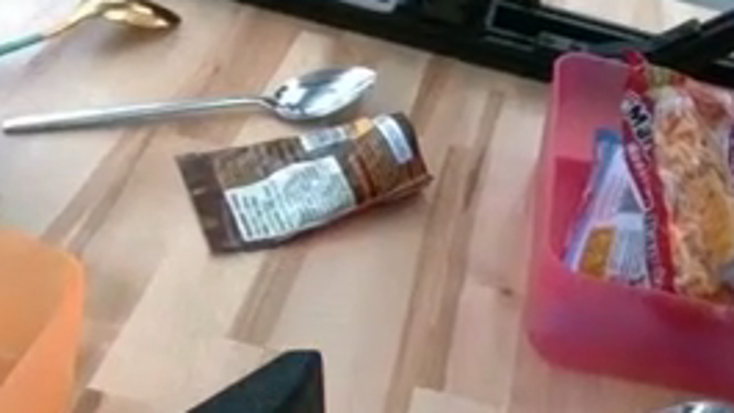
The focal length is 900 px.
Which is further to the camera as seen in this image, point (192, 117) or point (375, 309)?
point (192, 117)

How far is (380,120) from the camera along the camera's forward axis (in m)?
0.50

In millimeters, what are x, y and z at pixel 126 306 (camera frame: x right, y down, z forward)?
(-108, 46, 422)

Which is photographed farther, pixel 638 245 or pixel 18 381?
pixel 638 245

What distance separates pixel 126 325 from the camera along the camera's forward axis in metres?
0.41

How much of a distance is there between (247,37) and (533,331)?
0.29 m

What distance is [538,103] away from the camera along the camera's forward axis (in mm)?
597

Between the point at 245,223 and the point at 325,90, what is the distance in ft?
0.37

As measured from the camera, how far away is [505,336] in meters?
0.44

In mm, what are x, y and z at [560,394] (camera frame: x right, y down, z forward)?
(92, 89, 413)

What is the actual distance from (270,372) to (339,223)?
1.258ft

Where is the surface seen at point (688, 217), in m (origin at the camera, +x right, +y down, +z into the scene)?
(0.143, 0.005, 0.386)

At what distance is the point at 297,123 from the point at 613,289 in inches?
9.14

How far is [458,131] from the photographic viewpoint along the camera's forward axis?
0.56 metres

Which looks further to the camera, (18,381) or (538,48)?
(538,48)

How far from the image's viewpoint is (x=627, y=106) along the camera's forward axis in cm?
40.1

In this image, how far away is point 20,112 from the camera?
0.51 m

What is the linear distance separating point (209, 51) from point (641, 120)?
29.8 cm

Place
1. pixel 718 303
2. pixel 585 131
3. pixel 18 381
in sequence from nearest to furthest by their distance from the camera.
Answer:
1. pixel 18 381
2. pixel 718 303
3. pixel 585 131

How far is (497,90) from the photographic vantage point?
60.2 cm

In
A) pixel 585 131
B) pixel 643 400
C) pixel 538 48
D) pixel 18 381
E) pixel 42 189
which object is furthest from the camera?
pixel 538 48

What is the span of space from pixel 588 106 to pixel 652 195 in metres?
0.13

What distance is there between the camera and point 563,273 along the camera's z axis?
38.4 cm
